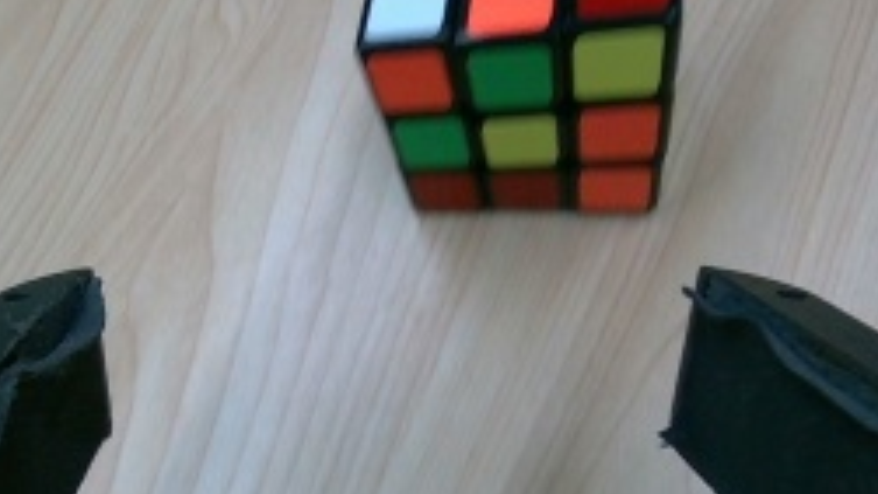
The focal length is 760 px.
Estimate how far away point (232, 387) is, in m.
0.181
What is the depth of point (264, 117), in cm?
21.3
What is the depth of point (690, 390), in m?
0.092
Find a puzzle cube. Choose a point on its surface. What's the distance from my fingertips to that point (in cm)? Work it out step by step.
Where the fingertips would meet: pixel (408, 376), depth ≈ 11.2 cm
Puzzle cube: pixel (522, 54), depth ≈ 13.7 cm
Forward = object depth - fingertip depth = 13.7 - 11.2 = 2.5 cm
Right of the fingertips ≈ 2.3 cm
Down from the fingertips ≈ -5.7 cm
Straight-line distance = sqrt(forward^2 + right^2 + down^2) = sqrt(2.5^2 + 2.3^2 + (-5.7)^2) = 6.6 cm
